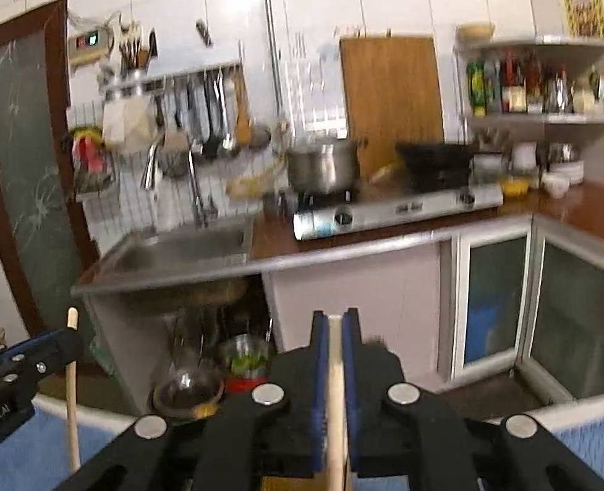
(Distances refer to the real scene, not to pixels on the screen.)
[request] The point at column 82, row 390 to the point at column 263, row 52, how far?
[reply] 1.871 metres
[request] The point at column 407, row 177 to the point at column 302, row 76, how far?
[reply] 0.593 metres
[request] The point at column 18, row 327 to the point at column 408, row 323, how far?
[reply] 2.019 metres
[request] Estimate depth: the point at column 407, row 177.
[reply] 1.417 metres
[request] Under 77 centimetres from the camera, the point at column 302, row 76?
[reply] No
